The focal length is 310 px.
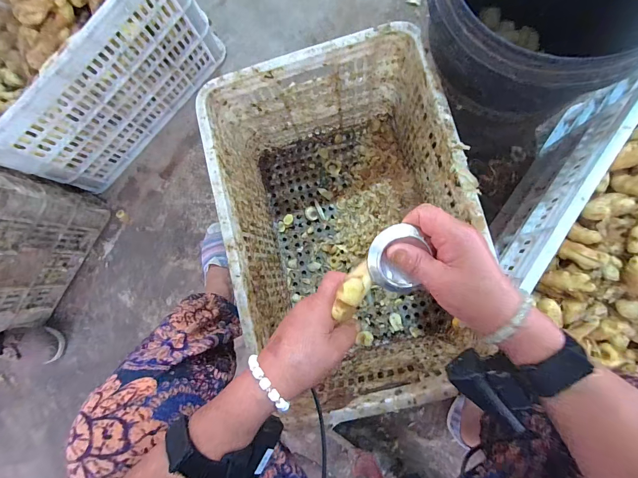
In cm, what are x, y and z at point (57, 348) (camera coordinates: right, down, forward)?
(-62.1, 26.0, 74.6)

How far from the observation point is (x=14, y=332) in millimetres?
710

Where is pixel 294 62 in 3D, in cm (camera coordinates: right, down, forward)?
(-3.8, -27.1, 48.3)

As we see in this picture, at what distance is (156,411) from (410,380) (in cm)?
33.6

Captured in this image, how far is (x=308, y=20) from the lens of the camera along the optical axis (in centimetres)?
78.2

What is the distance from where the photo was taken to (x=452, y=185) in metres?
0.461

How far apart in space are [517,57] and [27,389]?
3.782 feet

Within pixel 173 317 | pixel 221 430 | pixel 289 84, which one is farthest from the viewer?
pixel 289 84

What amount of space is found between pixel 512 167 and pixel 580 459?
0.604 metres

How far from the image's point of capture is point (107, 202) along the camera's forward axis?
0.794 metres

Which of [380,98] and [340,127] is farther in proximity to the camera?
[340,127]

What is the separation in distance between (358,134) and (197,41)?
16.53 inches

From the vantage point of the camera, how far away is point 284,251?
2.388ft

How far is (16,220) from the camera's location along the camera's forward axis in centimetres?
58.2

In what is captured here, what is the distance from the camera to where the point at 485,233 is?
41.9 cm

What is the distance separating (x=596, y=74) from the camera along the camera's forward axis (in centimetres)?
37.1

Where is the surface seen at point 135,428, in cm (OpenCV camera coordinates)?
(-17.3, 17.9, 29.6)

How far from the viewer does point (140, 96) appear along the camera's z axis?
0.704m

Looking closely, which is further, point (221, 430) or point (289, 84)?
point (289, 84)

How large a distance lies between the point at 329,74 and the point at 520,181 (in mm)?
470

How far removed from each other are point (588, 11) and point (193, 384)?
81.6cm

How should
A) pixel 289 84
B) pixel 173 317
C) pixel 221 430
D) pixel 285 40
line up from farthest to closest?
pixel 285 40 → pixel 289 84 → pixel 173 317 → pixel 221 430

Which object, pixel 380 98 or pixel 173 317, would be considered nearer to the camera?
pixel 173 317
